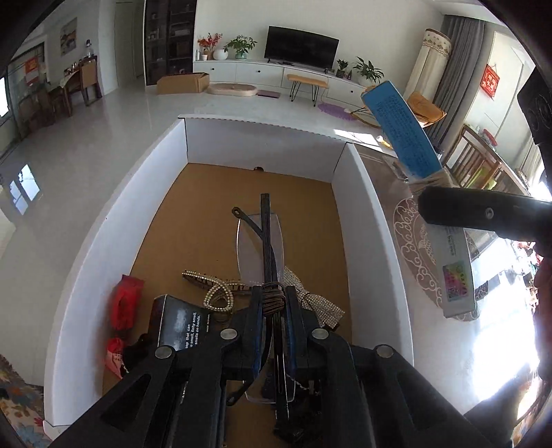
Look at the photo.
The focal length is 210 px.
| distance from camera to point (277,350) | 10.2cm |
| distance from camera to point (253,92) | 207.9cm |
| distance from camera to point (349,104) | 224.5cm |
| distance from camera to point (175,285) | 23.4cm |
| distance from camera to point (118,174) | 119.6cm |
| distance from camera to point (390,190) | 43.0cm |
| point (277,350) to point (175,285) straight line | 17.8cm |
